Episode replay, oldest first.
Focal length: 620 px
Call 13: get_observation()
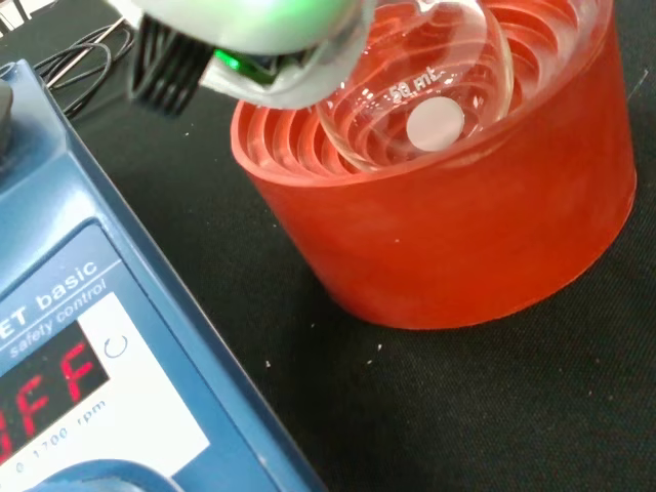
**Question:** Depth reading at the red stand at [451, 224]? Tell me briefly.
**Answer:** Maybe 0.128 meters.

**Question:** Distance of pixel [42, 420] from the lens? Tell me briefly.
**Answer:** 0.115 meters, roughly.

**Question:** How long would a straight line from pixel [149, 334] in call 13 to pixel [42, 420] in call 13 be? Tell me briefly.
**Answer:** Approximately 0.024 meters.

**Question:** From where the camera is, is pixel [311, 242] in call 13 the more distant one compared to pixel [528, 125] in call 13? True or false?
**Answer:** true

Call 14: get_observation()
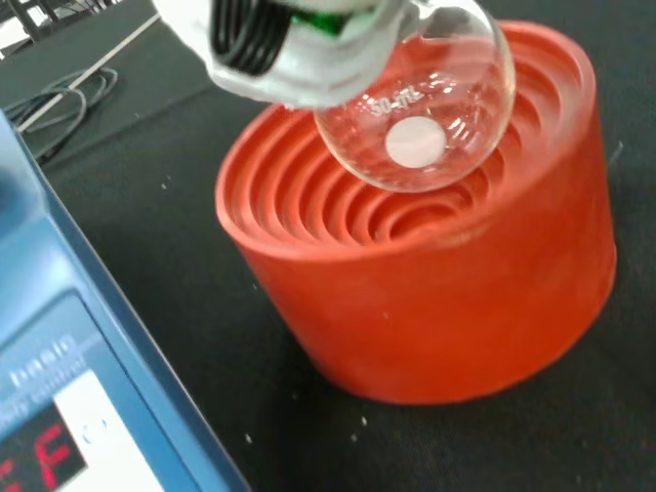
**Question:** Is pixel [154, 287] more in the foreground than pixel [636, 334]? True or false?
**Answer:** false

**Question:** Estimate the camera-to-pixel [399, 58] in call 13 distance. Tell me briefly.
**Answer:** Approximately 0.148 meters.

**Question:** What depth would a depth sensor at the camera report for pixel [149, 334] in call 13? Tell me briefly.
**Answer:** Maybe 0.117 meters.

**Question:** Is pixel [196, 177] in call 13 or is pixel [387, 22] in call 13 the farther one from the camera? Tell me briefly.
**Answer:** Pixel [196, 177] in call 13, by depth.

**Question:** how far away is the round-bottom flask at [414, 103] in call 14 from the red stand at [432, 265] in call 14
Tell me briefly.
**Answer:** Around 0.045 meters, point to point.

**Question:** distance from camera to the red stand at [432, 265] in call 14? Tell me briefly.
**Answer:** That's 0.121 meters.

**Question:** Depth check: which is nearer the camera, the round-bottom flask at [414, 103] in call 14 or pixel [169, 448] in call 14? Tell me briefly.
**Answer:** Looks like pixel [169, 448] in call 14.

